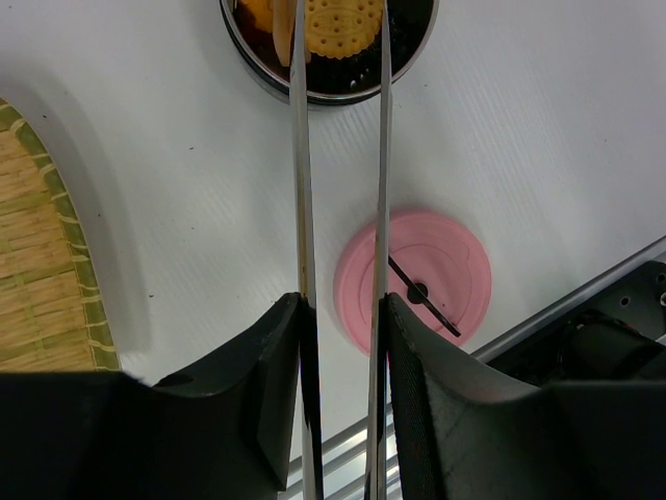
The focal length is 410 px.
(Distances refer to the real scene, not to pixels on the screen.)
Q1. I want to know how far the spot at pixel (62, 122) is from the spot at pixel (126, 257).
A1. Just about 0.094 m.

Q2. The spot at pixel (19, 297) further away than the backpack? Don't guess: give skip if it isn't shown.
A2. skip

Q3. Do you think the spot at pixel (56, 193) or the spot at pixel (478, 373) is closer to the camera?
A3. Pretty sure it's the spot at pixel (478, 373).

